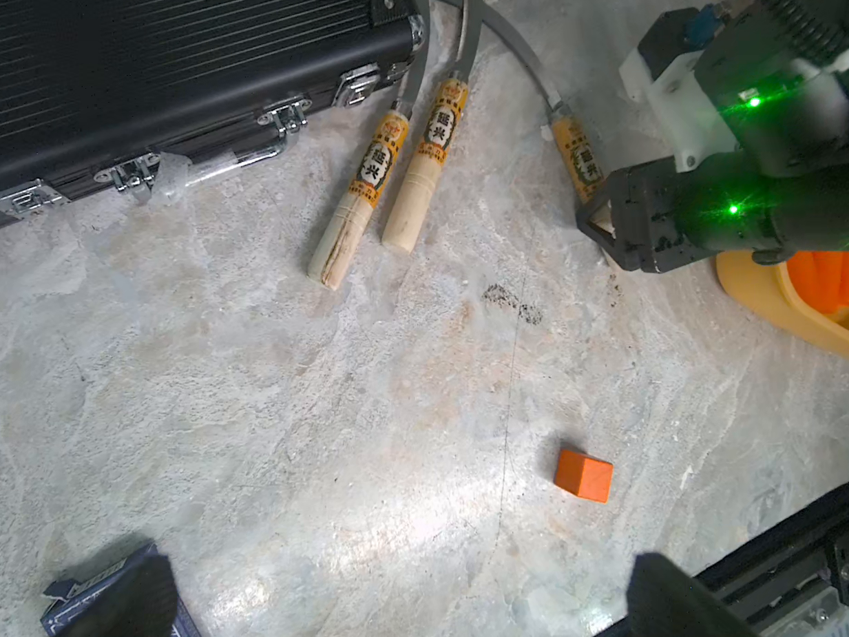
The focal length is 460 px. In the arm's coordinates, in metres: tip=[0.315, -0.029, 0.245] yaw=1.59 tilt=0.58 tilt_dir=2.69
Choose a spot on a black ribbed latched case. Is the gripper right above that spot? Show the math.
Black ribbed latched case: at (34, 36)
Where the gripper would land: (303, 399)
Error right in the picture ≈ -0.138 m
Error up in the picture ≈ 0.182 m
Picture right, in the arm's axes = (cos(yaw), sin(yaw)) = (cos(1.59), sin(1.59)) = (-0.019, 1.000)
Picture up, in the arm's axes = (-sin(yaw), cos(yaw)) = (-1.000, -0.019)
Move = error right × picture right + error up × picture up = -0.138 × (-0.019, 1.000) + 0.182 × (-1.000, -0.019) = (-0.179, -0.141) m
New position = tip + move = (0.315, -0.029) + (-0.179, -0.141) = (0.136, -0.170) m
Distance to move = √((-0.179)² + (-0.141)²) = 0.228 m
Lined up (within 0.02 m)? 0.228 ≥ 0.02, so no
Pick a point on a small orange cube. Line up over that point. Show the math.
Small orange cube: at (584, 473)
Where the gripper would land: (303, 399)
Error right in the picture ≈ 0.215 m
Error up in the picture ≈ -0.060 m
Picture right, in the arm's axes = (cos(yaw), sin(yaw)) = (cos(1.59), sin(1.59)) = (-0.019, 1.000)
Picture up, in the arm's axes = (-sin(yaw), cos(yaw)) = (-1.000, -0.019)
Move = error right × picture right + error up × picture up = 0.215 × (-0.019, 1.000) + (-0.060) × (-1.000, -0.019) = (0.056, 0.216) m
New position = tip + move = (0.315, -0.029) + (0.056, 0.216) = (0.371, 0.187) m
Distance to move = √(0.056² + 0.216²) = 0.223 m
Lined up before moving (within 0.02 m)? 0.223 ≥ 0.02, so no
